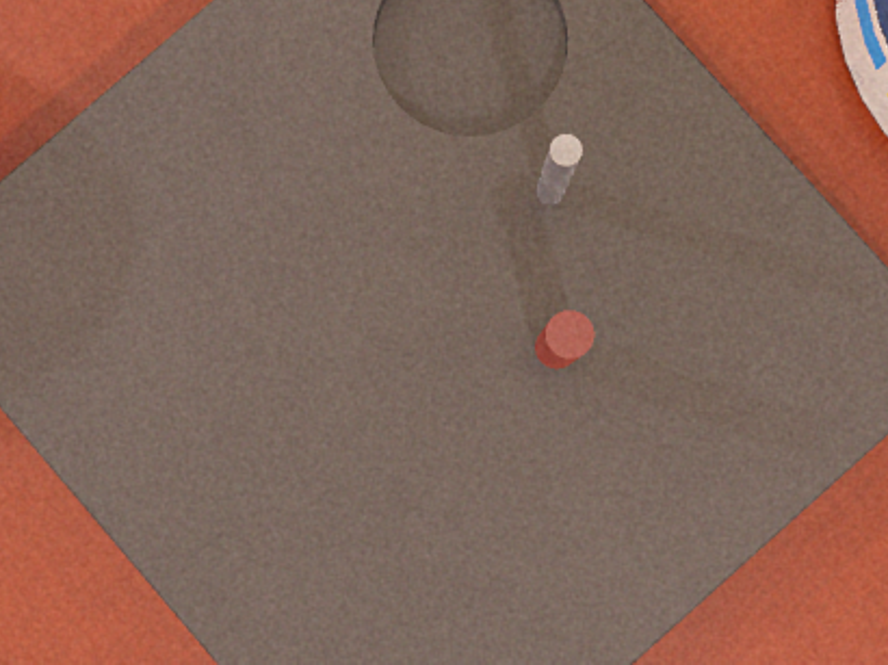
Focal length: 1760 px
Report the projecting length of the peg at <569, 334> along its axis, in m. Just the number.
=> 0.034
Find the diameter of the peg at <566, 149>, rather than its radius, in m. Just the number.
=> 0.005
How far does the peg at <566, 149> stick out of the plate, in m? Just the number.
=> 0.043
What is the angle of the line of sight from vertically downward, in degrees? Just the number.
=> 4
